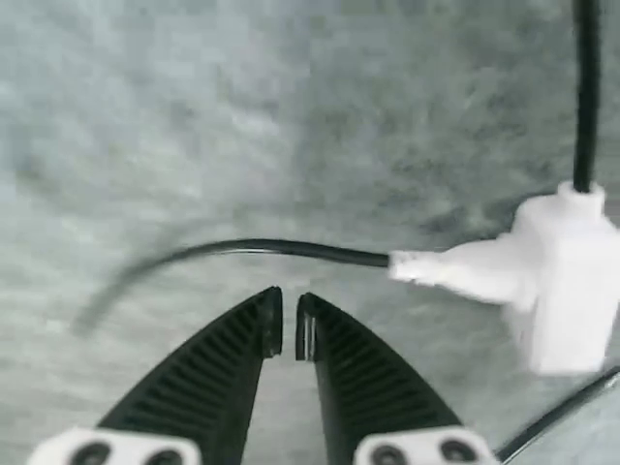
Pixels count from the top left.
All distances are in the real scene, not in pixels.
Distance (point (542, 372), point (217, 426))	10.1 cm
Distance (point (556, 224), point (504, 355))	7.2 cm
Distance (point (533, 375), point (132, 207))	16.2 cm
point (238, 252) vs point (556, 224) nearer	point (556, 224)
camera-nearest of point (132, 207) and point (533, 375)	point (132, 207)
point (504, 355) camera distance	16.8 cm
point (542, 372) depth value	13.3 cm
